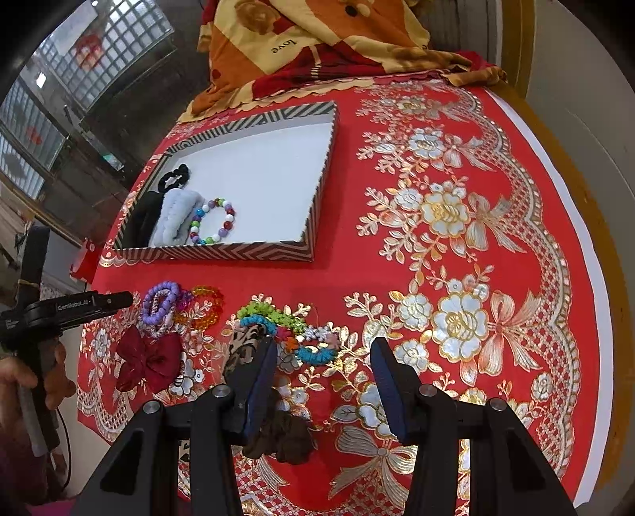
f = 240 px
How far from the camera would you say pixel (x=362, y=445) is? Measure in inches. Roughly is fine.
about 6 inches
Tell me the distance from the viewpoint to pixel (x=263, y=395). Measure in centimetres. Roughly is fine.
about 9 centimetres
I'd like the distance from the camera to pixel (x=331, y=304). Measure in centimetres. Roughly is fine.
about 20 centimetres
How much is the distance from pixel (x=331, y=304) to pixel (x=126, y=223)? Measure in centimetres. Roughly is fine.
about 36 centimetres
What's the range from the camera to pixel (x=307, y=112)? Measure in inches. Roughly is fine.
about 11 inches
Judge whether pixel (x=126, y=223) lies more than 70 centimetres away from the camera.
no
